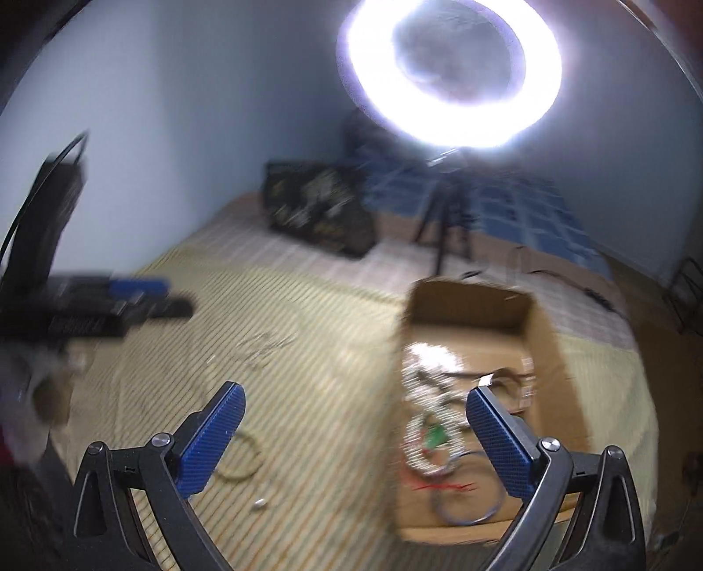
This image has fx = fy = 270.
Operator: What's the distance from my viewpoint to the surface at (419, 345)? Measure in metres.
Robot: 0.302 m
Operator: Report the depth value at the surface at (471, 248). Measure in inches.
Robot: 18.7 in
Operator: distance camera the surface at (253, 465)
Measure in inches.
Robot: 8.2 in
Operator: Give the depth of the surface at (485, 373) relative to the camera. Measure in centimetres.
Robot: 27.1 cm
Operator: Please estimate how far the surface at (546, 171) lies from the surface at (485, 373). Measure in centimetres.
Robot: 153.7 cm
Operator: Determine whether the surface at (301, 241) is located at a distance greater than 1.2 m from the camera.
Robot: no
